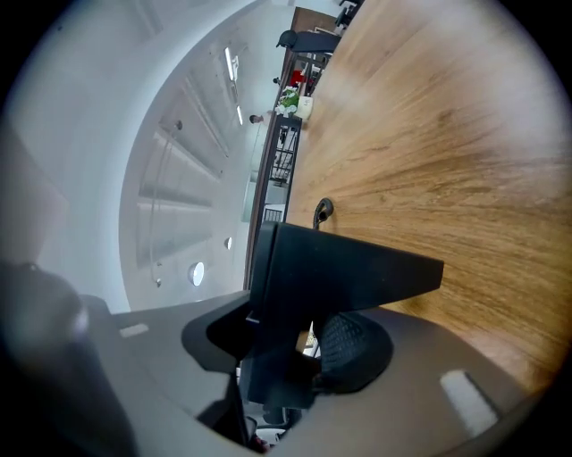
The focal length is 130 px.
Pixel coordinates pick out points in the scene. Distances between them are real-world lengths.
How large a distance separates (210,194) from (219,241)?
2.110 meters

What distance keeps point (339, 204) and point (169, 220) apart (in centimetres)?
432.0

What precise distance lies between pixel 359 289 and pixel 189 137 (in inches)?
179.38

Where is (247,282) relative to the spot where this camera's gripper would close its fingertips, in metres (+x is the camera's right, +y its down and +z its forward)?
(-0.287, 0.362, 0.827)

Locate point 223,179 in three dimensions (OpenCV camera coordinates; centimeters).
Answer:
(-275.3, -202.6, 541.8)

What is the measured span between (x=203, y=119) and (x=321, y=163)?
462.1 centimetres

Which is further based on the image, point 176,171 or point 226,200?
point 226,200

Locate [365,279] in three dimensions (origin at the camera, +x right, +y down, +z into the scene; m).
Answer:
(0.043, 0.030, 0.066)

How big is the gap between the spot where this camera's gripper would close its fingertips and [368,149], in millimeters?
233

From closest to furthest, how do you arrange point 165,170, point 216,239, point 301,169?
1. point 301,169
2. point 165,170
3. point 216,239

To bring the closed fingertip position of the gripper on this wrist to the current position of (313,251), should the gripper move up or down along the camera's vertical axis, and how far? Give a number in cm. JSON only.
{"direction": "up", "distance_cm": 4.0}

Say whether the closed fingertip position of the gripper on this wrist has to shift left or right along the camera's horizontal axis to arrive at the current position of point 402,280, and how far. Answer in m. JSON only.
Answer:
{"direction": "right", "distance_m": 0.079}

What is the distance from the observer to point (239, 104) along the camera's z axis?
3.738 meters

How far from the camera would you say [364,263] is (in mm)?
67

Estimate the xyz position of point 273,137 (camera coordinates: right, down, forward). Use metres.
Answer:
(-0.101, -0.634, 0.867)

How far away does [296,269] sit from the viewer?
0.066 metres

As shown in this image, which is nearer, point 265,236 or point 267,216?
point 265,236

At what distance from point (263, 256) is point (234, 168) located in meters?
6.182

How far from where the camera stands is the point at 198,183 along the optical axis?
4201 millimetres

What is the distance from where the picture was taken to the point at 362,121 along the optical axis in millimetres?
192

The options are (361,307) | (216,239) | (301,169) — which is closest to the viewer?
(361,307)

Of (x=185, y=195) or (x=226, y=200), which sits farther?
(x=226, y=200)

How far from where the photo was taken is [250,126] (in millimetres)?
4384

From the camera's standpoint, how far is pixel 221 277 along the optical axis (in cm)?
546.9

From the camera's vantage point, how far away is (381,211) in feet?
0.492

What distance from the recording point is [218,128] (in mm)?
3898

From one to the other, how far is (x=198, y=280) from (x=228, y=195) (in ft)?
13.420
